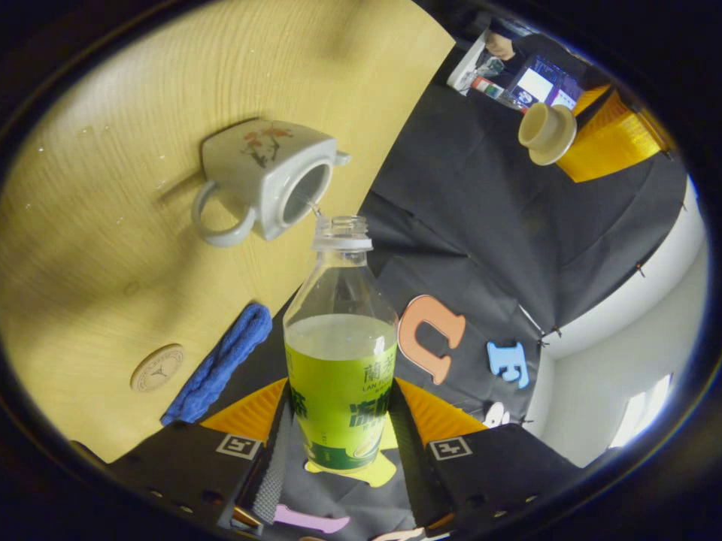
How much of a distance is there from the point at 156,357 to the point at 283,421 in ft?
0.745

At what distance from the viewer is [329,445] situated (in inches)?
4.10

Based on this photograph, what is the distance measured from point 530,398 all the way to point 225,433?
1.660 meters

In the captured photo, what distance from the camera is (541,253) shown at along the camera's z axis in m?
0.887

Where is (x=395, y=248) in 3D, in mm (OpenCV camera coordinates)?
(136, -99, 944)

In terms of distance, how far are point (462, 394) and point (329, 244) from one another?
0.997 metres

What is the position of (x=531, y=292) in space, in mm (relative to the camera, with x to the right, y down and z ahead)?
(965, 133, 1113)

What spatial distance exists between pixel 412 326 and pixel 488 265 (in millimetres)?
605

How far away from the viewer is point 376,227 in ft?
3.130

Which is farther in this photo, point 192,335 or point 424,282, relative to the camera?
point 424,282

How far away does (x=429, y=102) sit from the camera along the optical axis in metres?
0.698

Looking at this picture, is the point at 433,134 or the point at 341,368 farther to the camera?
the point at 433,134

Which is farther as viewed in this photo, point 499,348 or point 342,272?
point 499,348

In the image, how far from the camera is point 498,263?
107.0 cm

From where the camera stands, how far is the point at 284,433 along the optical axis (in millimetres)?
82

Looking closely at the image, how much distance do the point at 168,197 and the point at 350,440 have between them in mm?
213

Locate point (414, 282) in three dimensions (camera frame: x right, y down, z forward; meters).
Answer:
(0.203, 0.053, 0.903)

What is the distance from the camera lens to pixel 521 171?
76.5cm

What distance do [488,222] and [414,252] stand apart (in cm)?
36.1

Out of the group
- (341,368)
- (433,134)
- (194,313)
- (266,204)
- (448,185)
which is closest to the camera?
(341,368)

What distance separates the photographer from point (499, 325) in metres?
1.067

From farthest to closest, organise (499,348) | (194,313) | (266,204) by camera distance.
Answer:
(499,348) > (194,313) > (266,204)

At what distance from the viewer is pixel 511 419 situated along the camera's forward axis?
2.821 feet
